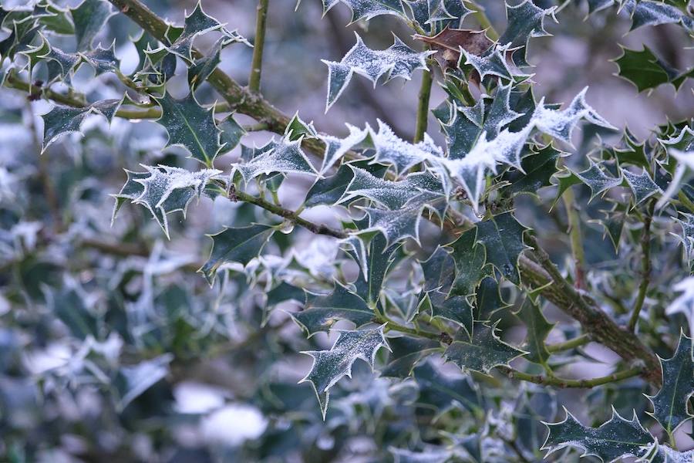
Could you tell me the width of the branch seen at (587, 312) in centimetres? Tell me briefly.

Close to 1.3cm.

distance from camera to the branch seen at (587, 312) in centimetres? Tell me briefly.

Depth: 58.2cm.

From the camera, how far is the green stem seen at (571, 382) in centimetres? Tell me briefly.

Close to 57.4cm.

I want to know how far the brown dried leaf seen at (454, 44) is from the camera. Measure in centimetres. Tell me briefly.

53.5cm, roughly.

